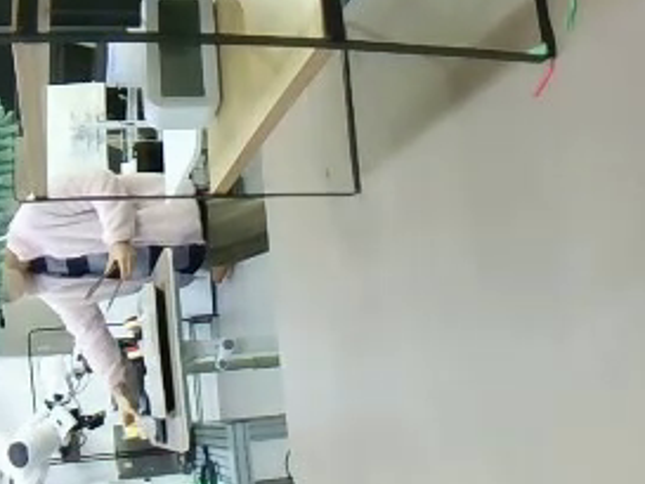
**Question:** please estimate depth for point column 308, row 341
A) 67 cm B) 114 cm
**Answer:** B

**Question:** I'd like the distance from the camera to point column 454, row 407.
A) 142 cm B) 18 cm C) 36 cm D) 72 cm
**Answer:** D

**Question:** Point column 313, row 435 and point column 322, row 20: distance?
A) 158 cm B) 75 cm
**Answer:** B

**Question:** What depth does the camera see point column 497, row 395 at?
A) 95 cm B) 64 cm
**Answer:** B

**Question:** Looking at this photo, is point column 313, row 435 farther from the camera than point column 582, row 225?
A) Yes B) No
**Answer:** A

**Question:** Seen from the camera, which is farther off, point column 360, row 154 or point column 322, row 20?
A) point column 322, row 20 B) point column 360, row 154
**Answer:** B

**Question:** If I drew a straight line from point column 360, row 154 to point column 582, row 225, how long would it be?
A) 195 cm B) 90 cm C) 41 cm
**Answer:** C

